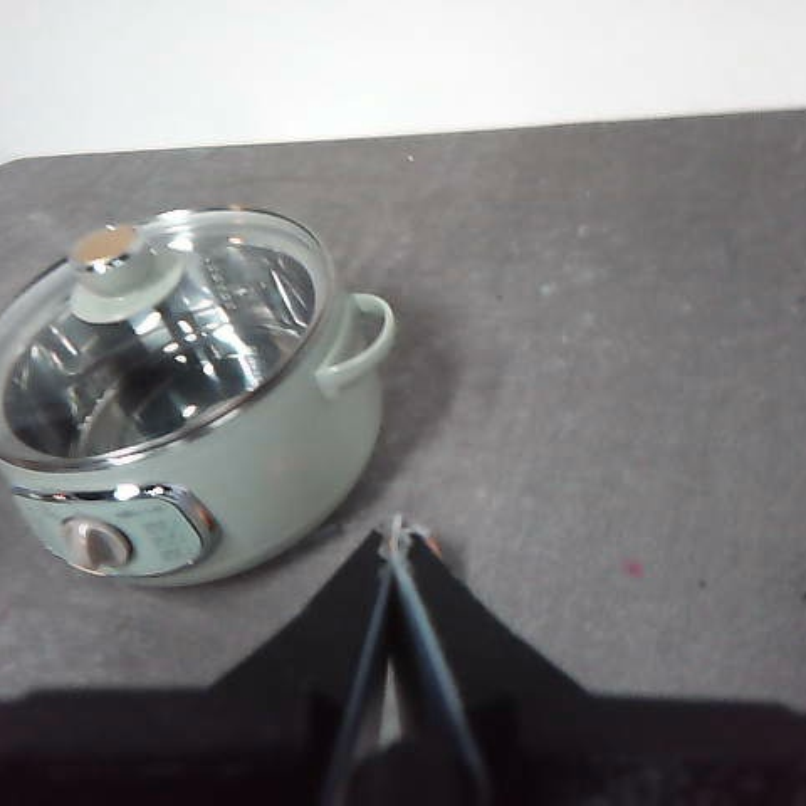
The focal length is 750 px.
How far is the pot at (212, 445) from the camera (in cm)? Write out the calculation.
True size ≈ 22.6 cm
Edge pixels: (32, 530), (333, 266)
Size in the image = sqrt((333 - 32)^2 + (530 - 266)^2) = 400 px
Distance = focal length * true size / size in the image = 750 * 22.6 / 400 = 42.4 cm
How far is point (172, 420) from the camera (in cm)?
56.2
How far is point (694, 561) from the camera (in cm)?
42.9
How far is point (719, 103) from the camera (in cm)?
74.9
